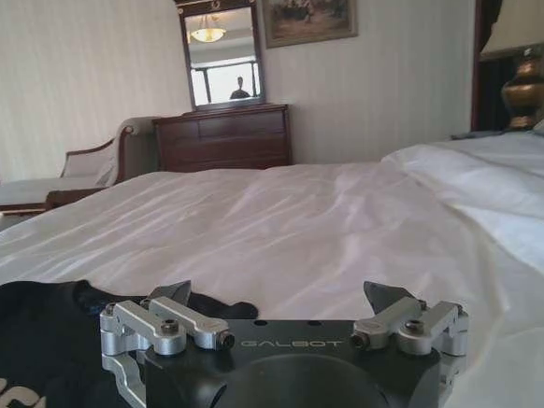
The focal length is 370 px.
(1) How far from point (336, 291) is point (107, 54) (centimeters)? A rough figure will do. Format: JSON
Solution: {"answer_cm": 374}
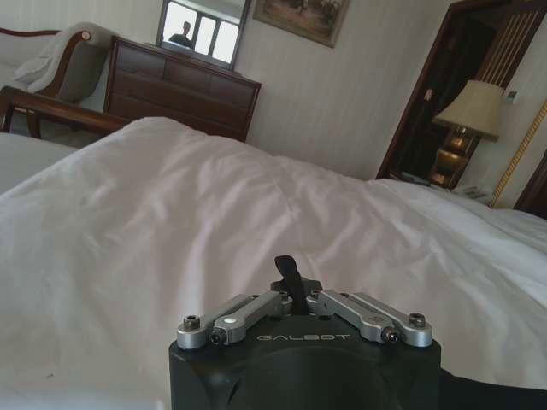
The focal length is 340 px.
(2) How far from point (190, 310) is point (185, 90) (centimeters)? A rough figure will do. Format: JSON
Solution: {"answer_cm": 262}
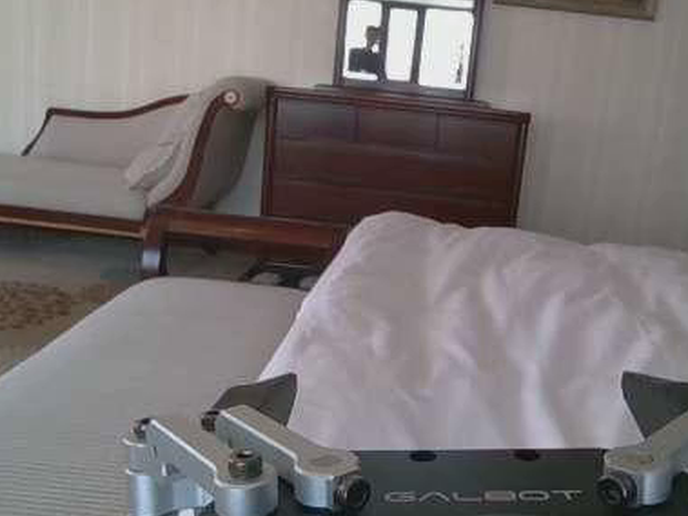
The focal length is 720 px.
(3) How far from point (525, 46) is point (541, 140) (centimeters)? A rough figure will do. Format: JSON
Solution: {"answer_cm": 48}
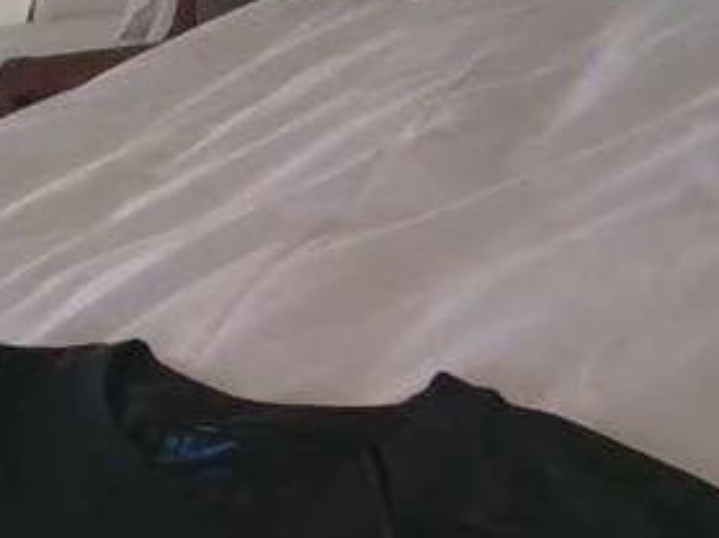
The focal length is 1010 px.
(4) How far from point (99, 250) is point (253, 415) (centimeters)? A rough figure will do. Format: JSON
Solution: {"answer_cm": 27}
